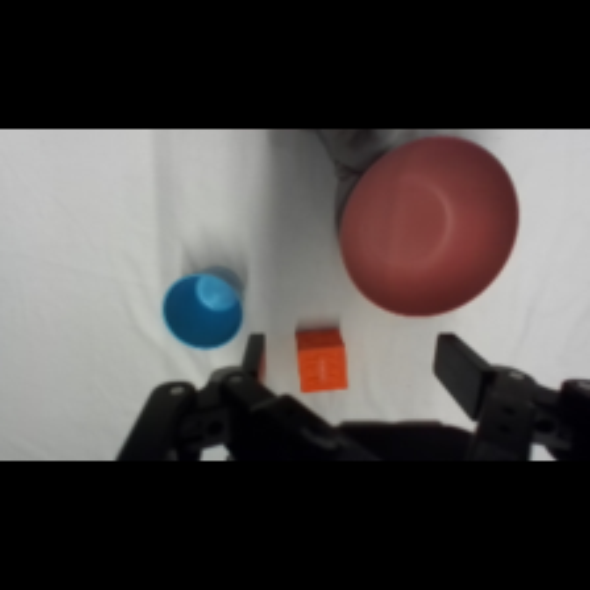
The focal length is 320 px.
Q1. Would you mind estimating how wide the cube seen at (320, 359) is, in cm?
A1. 5.4 centimetres

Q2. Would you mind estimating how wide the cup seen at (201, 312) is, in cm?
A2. 8.6 centimetres

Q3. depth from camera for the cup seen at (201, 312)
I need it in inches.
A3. 15.1 inches

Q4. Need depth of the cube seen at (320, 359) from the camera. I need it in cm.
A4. 36.2 centimetres

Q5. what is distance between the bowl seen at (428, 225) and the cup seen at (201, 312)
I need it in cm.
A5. 28.5 centimetres

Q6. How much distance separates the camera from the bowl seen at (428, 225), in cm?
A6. 36.7 centimetres

